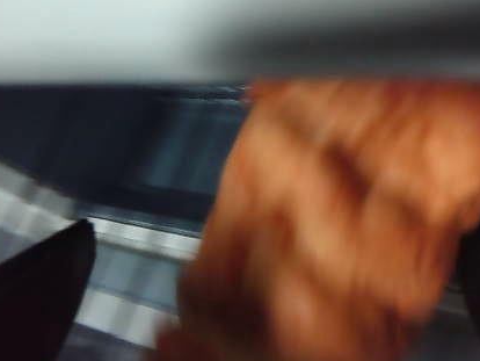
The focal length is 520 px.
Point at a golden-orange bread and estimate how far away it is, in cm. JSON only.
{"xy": [354, 182], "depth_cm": 11.8}
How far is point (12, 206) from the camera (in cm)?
26.5
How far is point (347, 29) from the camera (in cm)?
9.8
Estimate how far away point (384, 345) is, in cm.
10.8
